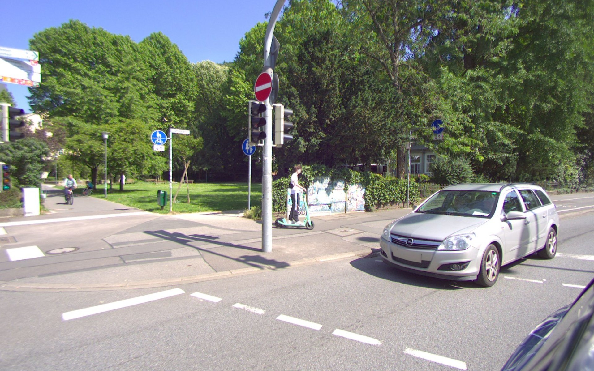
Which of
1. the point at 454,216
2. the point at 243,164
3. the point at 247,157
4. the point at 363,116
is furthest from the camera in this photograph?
the point at 243,164

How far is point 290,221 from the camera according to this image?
9.19m

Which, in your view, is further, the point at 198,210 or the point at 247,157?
the point at 247,157

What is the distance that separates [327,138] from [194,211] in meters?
6.38

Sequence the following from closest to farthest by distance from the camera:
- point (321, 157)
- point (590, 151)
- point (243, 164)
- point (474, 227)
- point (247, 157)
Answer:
1. point (474, 227)
2. point (321, 157)
3. point (590, 151)
4. point (247, 157)
5. point (243, 164)

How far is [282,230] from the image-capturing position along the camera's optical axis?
343 inches

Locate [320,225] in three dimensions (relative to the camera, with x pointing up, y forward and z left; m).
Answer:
(-1.31, 9.53, -0.86)

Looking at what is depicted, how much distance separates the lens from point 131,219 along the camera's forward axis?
36.1 feet

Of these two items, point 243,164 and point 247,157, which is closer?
point 247,157

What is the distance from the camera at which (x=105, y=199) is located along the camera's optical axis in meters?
20.0

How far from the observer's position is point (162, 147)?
1288 cm

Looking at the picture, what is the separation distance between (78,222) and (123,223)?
179cm

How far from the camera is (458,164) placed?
17.2 meters

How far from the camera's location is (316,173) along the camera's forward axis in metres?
11.4

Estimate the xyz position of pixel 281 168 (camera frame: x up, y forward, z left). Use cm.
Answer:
(281, 6725, 256)

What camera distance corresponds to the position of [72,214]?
41.2 ft

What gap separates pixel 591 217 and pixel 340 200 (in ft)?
31.1

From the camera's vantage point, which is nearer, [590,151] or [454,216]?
[454,216]

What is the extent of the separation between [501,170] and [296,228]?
1816 cm

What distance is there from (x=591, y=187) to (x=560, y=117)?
1108cm

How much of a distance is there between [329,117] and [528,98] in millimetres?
14360

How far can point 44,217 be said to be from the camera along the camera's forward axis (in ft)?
38.1

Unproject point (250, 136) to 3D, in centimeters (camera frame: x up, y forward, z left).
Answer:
(88, 615, 86)
